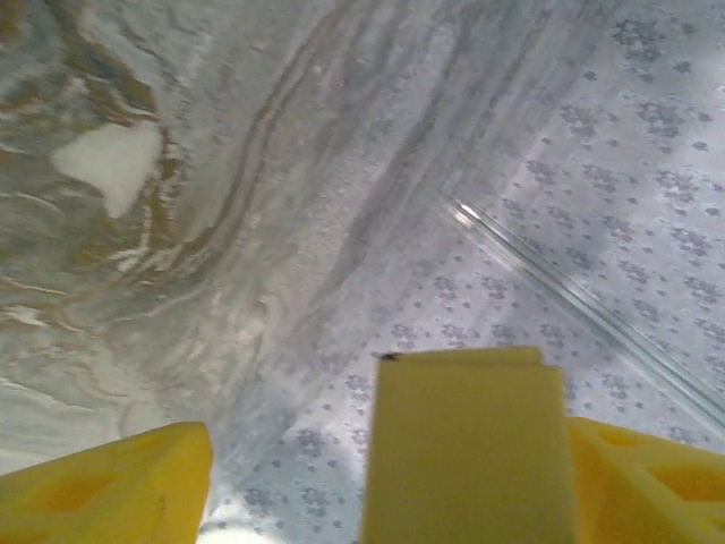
How far from the camera would you say the box seen at (465,452) is in cm? Round it. Just the number.
6

Which one's further back, point (96,221) or point (335,272)?
point (335,272)

Can you measure point (676,200) to the box seen at (465,452) in cm? Round it. Just the number.
57

Please estimate how far point (366,156) lies from point (5,195). Give it in cm. Round it. Just the number.
12

